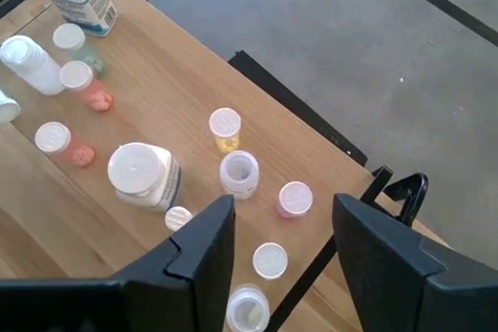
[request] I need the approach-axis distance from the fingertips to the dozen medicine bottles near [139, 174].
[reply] 5.2 in
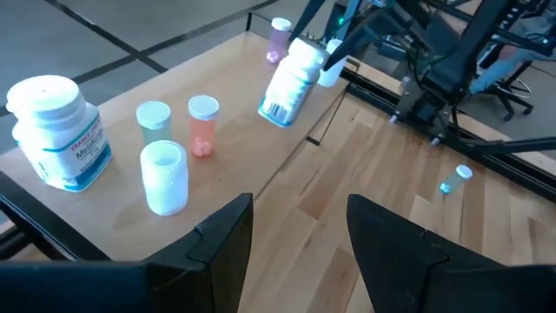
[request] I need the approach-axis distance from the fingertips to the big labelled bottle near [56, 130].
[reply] 3.4 in
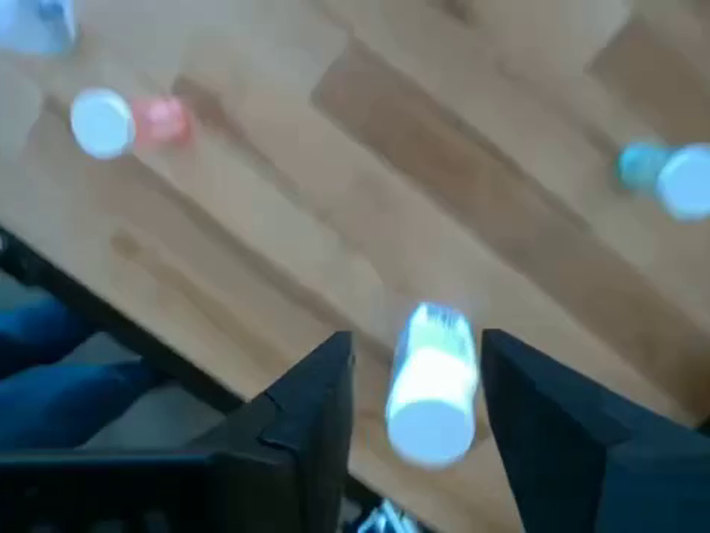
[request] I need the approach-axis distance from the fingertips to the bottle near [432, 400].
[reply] 3.1 in
